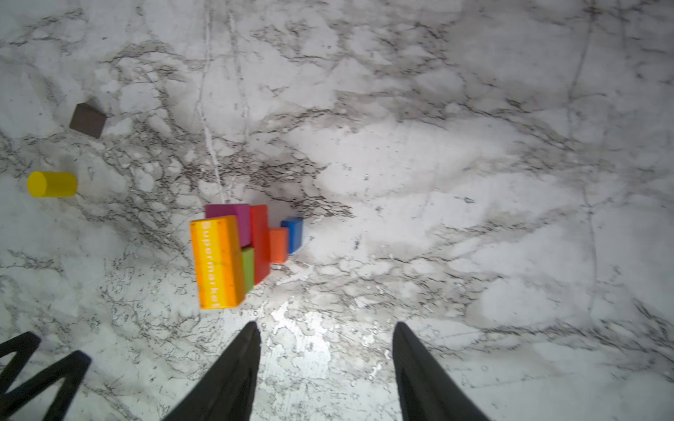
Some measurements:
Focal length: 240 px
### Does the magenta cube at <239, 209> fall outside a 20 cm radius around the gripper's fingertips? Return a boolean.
false

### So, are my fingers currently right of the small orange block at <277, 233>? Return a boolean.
true

